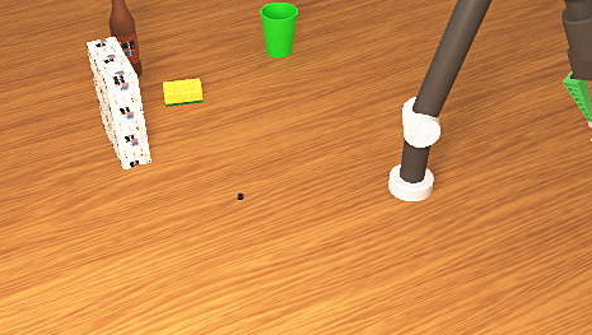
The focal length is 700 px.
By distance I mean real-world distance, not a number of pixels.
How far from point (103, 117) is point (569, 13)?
36.38 inches

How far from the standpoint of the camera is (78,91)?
5.454 ft

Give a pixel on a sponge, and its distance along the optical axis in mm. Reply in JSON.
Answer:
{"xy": [182, 92], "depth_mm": 1604}

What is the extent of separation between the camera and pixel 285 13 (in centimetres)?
178.2

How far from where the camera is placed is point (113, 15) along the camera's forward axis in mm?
1607

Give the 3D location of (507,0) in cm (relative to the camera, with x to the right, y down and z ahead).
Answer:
(58.5, -46.2, 202.4)

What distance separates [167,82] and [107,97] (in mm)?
304

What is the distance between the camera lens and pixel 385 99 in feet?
5.389

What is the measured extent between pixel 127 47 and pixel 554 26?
3.634 feet

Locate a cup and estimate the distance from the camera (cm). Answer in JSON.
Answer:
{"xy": [279, 28], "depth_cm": 172.1}

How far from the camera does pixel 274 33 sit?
1.733m

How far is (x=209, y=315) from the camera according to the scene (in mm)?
1150

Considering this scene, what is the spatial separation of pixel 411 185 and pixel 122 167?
1.920ft

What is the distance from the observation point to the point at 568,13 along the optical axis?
1148 mm

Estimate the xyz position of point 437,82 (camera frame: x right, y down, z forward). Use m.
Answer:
(0.238, -0.144, 1.220)

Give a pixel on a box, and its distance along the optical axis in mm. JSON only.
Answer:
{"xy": [119, 102], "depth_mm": 1340}

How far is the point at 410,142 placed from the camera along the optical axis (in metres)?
1.288
